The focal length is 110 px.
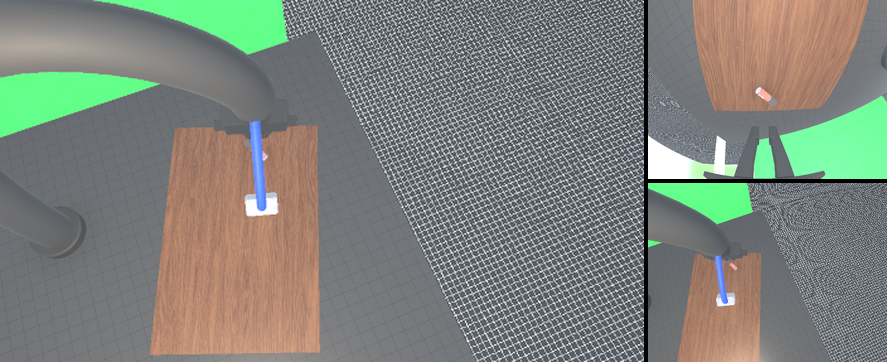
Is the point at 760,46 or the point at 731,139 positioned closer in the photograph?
the point at 760,46

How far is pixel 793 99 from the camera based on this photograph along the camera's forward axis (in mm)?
239

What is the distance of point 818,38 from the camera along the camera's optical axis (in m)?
0.148

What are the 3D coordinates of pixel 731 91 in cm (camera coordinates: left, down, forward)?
(6.6, 0.4, 20.1)

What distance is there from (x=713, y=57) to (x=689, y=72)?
0.057 metres

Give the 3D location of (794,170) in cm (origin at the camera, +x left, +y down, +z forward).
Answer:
(-14.6, 43.8, 47.9)

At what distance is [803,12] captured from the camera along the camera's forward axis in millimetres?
120

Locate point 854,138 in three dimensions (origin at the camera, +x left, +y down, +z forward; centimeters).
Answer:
(-52.7, 29.4, 49.0)

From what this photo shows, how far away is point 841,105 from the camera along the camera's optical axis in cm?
29.4

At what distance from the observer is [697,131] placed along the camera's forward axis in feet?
5.571

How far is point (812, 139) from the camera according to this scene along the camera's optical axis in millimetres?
581

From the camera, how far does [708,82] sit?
0.180 meters

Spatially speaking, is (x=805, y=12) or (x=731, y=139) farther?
(x=731, y=139)

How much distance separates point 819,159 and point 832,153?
0.082m

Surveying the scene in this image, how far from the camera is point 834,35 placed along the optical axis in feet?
0.474

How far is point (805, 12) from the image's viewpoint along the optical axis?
12.1 centimetres

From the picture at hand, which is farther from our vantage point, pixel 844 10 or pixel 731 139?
pixel 731 139

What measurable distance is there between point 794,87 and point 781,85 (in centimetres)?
2.7

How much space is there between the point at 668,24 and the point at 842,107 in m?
0.468

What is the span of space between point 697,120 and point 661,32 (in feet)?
5.759

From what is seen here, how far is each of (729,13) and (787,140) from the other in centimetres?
67.1
